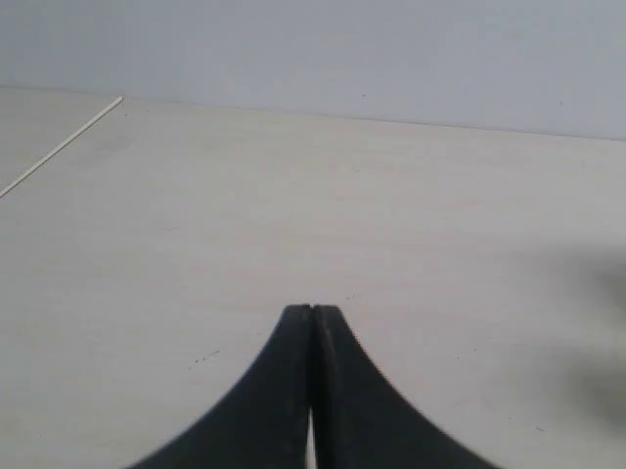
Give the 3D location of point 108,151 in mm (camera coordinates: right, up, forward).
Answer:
(-234, 71, 560)

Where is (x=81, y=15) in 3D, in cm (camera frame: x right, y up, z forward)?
(-30.1, 26.0, 63.9)

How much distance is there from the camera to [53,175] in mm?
513

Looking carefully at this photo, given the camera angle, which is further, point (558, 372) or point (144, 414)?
point (558, 372)

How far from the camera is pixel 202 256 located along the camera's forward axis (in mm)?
411

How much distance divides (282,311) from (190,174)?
229 mm

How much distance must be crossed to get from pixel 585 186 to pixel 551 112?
14.0 centimetres

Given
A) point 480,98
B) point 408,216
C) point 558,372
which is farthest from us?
point 480,98

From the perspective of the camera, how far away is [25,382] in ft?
1.00

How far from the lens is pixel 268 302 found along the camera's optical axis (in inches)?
14.52

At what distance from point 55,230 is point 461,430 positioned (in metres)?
0.37

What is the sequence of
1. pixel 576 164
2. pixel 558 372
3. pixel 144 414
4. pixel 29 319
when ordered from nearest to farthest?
pixel 144 414 → pixel 558 372 → pixel 29 319 → pixel 576 164

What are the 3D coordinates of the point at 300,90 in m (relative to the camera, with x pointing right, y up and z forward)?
(-0.014, 0.168, 0.659)

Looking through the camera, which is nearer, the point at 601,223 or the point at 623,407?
the point at 623,407

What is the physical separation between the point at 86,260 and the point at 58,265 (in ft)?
0.07

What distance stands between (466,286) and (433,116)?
12.91 inches

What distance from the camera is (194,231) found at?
44.0 centimetres

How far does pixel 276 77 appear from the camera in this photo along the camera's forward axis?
0.65 metres

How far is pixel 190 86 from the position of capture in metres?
0.68

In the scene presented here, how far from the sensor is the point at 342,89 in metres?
0.65

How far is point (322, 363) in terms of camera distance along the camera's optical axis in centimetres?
9.0

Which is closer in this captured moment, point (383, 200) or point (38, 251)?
point (38, 251)

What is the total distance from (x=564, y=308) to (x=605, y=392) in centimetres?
7.6
